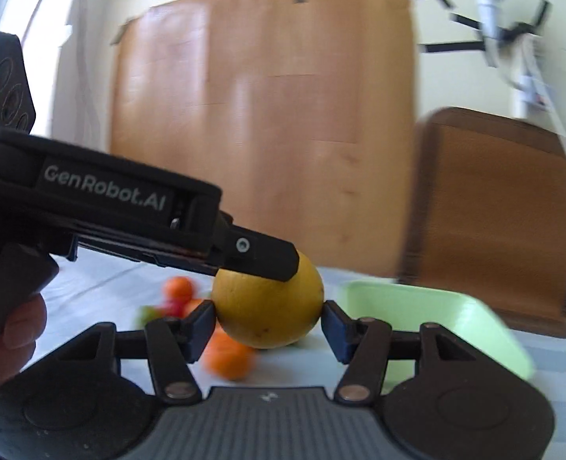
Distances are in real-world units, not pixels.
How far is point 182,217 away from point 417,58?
494mm

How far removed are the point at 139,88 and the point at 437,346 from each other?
0.797 metres

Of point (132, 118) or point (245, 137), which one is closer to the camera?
point (245, 137)

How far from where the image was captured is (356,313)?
0.312 metres

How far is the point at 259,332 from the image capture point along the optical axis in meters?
0.116

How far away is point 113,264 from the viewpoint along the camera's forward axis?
39.6 centimetres

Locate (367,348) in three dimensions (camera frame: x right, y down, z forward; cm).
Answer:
(2.4, 3.3, 7.5)

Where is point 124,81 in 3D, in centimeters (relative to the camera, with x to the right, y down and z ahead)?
(-42.2, -40.7, 64.6)

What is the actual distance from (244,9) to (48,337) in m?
0.641

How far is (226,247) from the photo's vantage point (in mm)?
97

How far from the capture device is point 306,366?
24.5 centimetres

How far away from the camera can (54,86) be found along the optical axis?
23.01 inches

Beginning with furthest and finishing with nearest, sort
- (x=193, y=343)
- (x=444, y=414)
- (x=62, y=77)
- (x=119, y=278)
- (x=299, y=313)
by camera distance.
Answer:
(x=62, y=77)
(x=119, y=278)
(x=299, y=313)
(x=193, y=343)
(x=444, y=414)

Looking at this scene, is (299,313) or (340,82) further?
(340,82)

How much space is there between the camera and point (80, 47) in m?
0.611

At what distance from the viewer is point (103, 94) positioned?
0.691m

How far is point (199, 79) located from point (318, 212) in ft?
1.238
